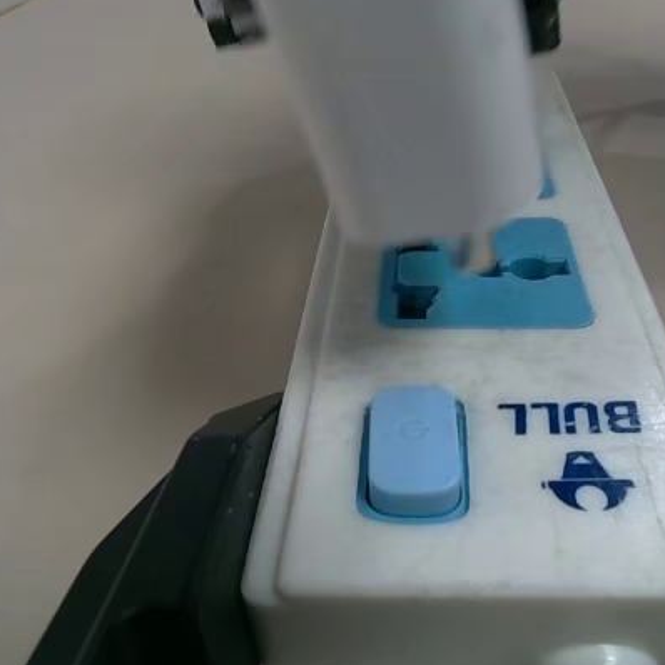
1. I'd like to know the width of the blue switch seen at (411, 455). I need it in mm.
12 mm
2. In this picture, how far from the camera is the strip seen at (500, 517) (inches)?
3.0 in
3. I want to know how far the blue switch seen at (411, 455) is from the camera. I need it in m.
0.077 m
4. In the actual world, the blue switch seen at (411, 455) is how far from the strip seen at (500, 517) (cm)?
1.2 cm
